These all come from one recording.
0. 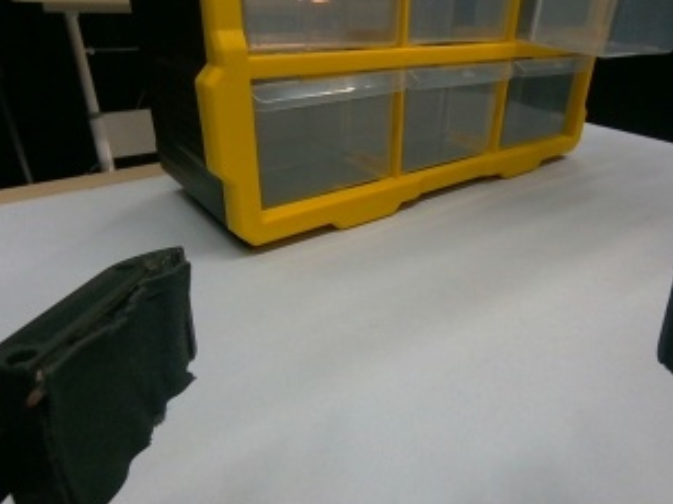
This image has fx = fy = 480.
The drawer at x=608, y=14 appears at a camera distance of 13.3 inches.
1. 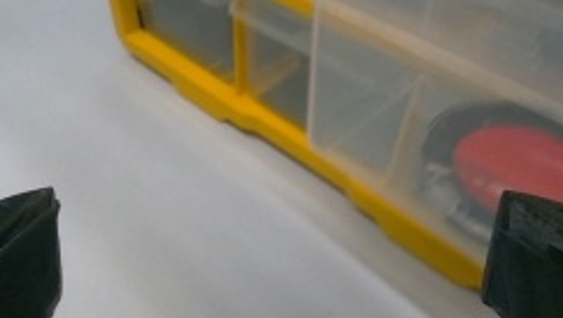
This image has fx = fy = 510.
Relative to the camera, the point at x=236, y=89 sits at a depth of 13.7 inches.
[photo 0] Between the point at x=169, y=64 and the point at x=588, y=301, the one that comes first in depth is the point at x=588, y=301.
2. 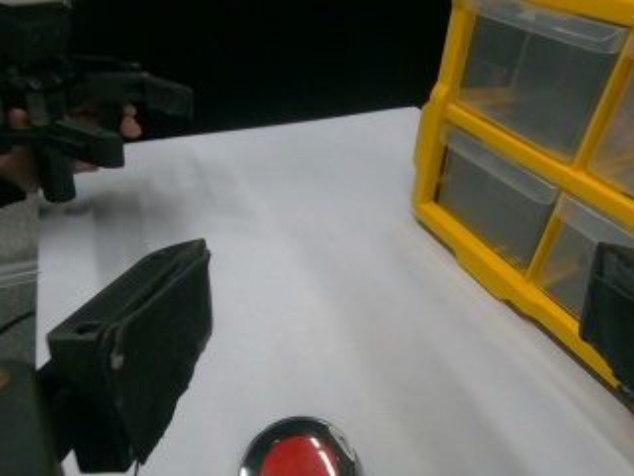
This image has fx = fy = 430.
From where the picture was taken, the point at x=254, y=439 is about 9.4 inches away.
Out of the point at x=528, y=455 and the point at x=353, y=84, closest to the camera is the point at x=528, y=455.
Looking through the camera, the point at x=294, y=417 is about 9.7 inches away.
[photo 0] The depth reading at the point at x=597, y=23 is 13.5 inches.
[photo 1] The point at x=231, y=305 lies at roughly 10.4 inches from the camera.
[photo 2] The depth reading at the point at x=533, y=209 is 11.6 inches.
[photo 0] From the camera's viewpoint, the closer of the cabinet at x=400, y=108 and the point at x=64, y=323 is the point at x=64, y=323.
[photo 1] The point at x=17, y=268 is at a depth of 2.8 inches.
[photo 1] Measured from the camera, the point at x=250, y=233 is 11.8 inches away.
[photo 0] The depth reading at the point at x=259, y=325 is 9.9 inches.
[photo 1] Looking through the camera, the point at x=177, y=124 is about 14.3 inches away.
